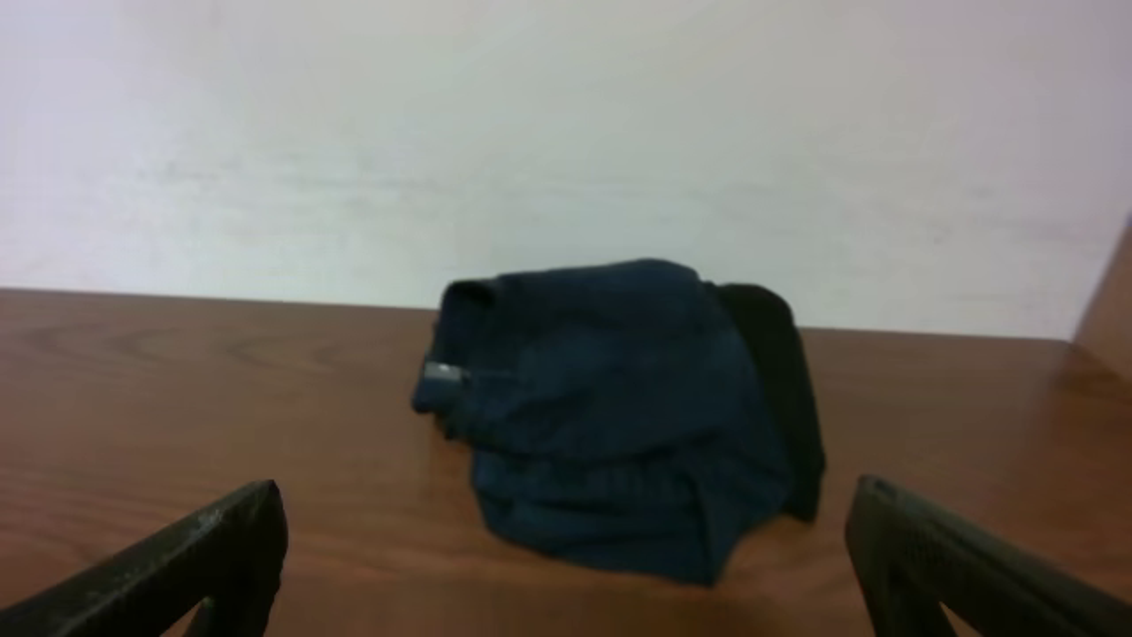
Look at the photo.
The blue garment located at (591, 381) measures 19.6 cm across.
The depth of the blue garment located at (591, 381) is 42.5 cm.
